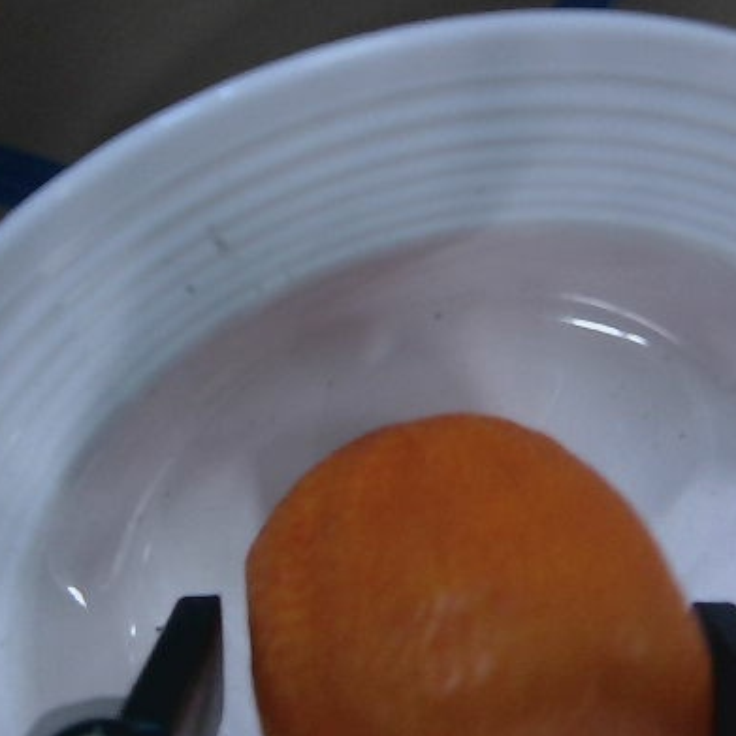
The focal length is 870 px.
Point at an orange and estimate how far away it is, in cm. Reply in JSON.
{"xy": [475, 627], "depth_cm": 13.2}
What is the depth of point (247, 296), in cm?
15.3
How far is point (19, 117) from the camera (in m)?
0.165
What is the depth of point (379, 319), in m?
0.170
